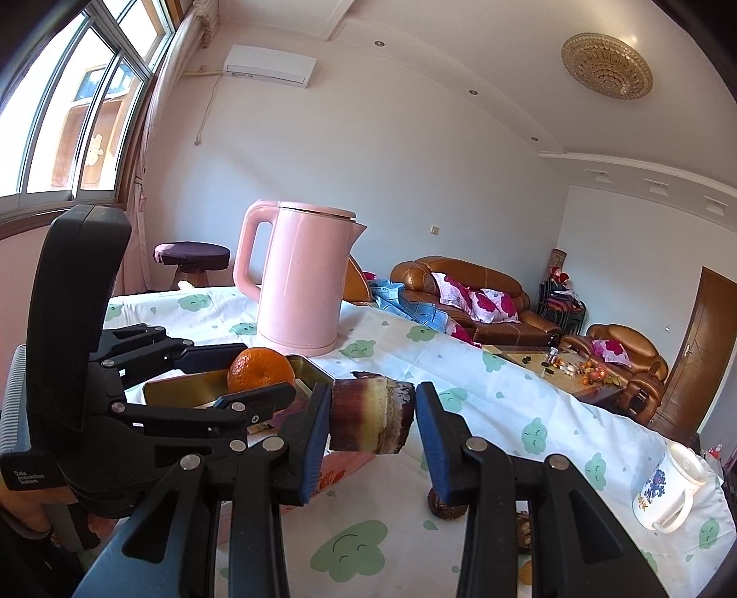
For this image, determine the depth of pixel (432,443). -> 0.09 m
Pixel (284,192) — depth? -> 2.21 m
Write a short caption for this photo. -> A gripper holding a striped block over a table in a bright living room.
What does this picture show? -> A black gripper holds a small brown-and-cream striped block above a table with a patterned cloth, with a pink kettle and a living room behind it.
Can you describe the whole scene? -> A black gripper reaches over a table covered in a white cloth with green cloud-like smiling faces, where a pink kettle, an orange fruit in a gold tin and a white floral mug can be seen. Behind it is a living room with brown leather seating, pink-and-white cushions and a low table covered with small items. A window lets in daylight on the left, and a wooden door stands on the right.
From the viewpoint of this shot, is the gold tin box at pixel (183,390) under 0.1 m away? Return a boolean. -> false
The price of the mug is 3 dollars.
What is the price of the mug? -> 3 dollars
